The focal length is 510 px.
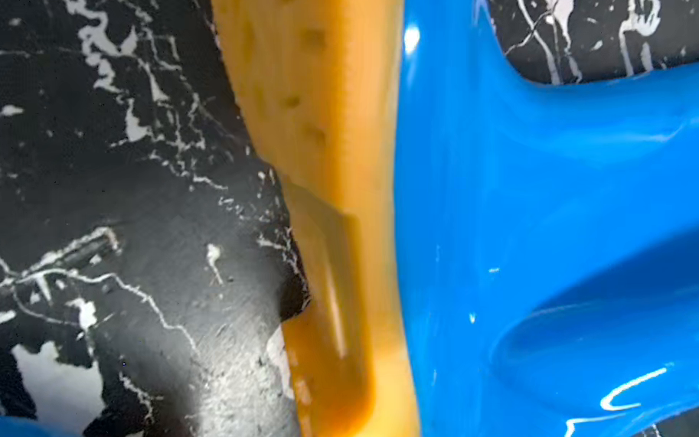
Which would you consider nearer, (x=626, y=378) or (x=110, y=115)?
(x=110, y=115)

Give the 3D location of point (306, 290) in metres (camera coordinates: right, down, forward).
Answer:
(-0.015, 0.023, 0.181)

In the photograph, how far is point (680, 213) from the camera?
0.213 metres

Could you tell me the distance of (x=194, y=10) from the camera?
0.152 metres

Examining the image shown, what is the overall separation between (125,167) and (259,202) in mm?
41

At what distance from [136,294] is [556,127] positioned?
0.152 meters

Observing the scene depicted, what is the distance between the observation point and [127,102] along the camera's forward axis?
0.153 metres

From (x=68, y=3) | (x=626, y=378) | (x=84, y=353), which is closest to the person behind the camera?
(x=68, y=3)

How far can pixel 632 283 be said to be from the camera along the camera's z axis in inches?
8.50

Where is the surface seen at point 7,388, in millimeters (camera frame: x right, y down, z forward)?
(-104, 48, 161)

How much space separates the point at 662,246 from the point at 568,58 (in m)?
0.088

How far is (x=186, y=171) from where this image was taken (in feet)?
0.531

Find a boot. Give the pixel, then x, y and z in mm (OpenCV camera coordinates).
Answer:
[639,225], at (120, 2, 208)

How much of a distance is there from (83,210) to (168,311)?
0.039m

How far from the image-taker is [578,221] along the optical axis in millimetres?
199

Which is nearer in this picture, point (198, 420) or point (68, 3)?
point (68, 3)

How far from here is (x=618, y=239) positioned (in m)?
0.207

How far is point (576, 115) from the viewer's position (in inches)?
7.23
